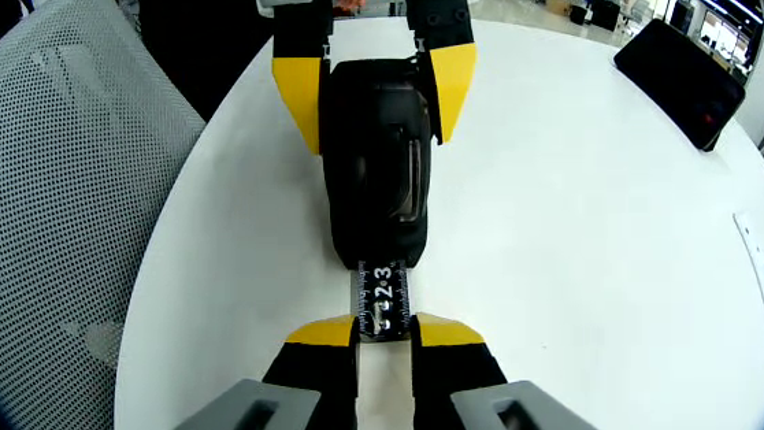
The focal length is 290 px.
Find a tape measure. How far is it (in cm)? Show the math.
Pixel: (382, 282)
Opposite edges: (359, 302), (409, 299)
Apparent size = √((409 - 359)² + (302 - 299)²) = 50 px
True size ≈ 2.1 cm
Depth = focal length × true size / apparent size = 290 × 2.1 / 50 = 12.2 cm
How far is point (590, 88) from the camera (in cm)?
27.8
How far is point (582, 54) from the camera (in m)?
0.359
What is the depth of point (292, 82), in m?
0.113
